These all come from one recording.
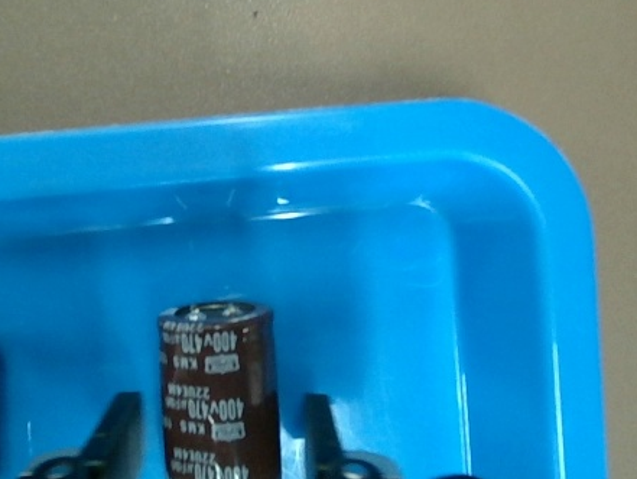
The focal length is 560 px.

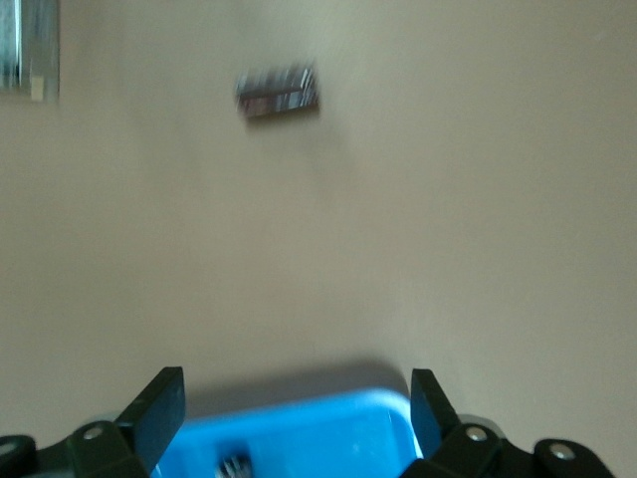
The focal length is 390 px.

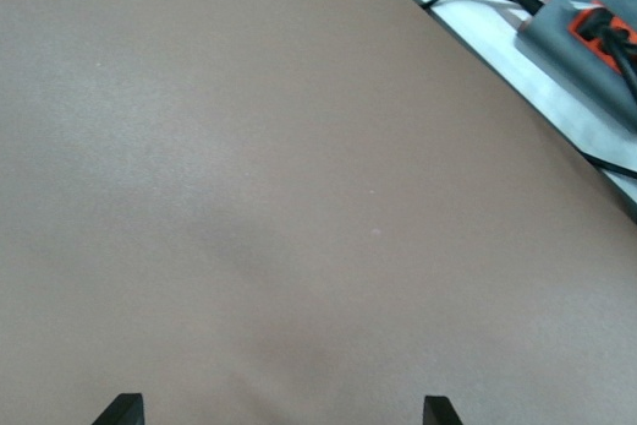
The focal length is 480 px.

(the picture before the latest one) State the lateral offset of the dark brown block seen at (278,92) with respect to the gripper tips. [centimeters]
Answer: 2.2 to the left
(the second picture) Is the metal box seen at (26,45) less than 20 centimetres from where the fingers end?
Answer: no
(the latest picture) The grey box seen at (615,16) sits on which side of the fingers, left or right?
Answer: right
